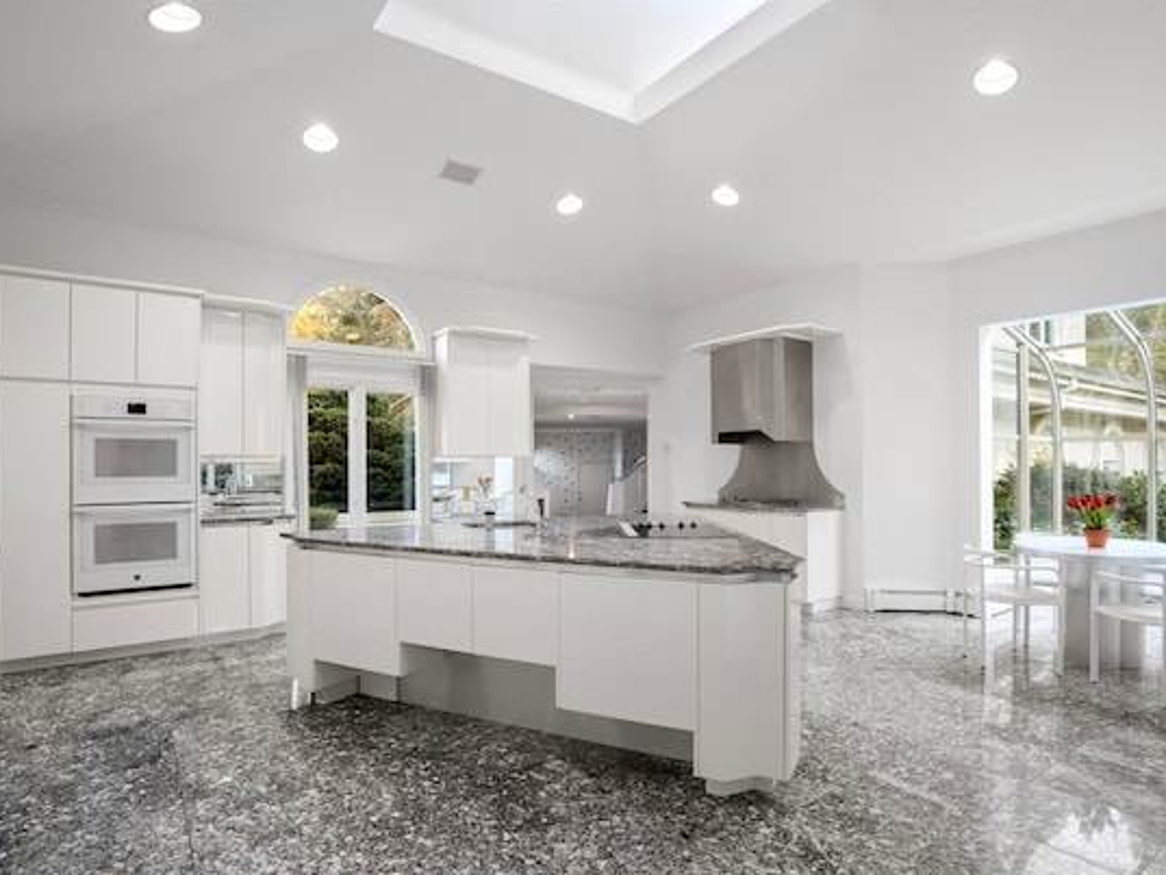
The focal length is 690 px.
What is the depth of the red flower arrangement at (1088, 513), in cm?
405.5
